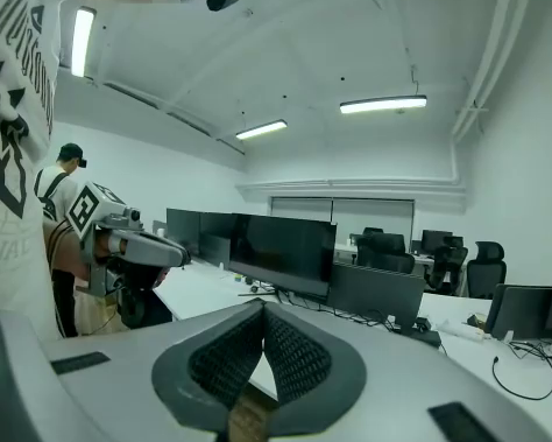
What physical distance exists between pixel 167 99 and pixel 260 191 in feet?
10.441

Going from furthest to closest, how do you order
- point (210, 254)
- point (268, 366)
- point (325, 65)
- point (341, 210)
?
point (341, 210), point (325, 65), point (210, 254), point (268, 366)

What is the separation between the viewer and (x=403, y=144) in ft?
9.334

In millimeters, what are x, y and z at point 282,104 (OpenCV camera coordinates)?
(150, -2270, 3069)

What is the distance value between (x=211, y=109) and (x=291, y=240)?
12.558 feet

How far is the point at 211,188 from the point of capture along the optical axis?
429.1 centimetres

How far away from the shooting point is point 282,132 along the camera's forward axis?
4008 mm

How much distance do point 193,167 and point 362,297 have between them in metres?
4.226

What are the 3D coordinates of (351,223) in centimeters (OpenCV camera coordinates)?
(169.7, 5.6, 385.2)

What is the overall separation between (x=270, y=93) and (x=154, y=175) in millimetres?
2805

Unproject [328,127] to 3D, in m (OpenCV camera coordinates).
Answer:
(1.200, -2.065, 3.596)

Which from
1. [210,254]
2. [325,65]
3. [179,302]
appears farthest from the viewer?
[325,65]

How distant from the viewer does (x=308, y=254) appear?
809 mm

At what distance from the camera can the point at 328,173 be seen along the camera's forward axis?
371.6 cm

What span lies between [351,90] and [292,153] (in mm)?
2022

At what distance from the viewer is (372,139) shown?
124.85 inches

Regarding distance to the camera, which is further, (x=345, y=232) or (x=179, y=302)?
(x=345, y=232)

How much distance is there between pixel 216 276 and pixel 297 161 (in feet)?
11.782

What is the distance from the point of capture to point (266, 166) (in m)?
4.688

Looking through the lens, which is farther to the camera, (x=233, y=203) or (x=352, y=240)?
(x=233, y=203)

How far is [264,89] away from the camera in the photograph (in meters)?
2.688

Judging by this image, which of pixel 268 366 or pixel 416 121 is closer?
pixel 268 366

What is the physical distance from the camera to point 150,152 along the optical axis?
9.845ft
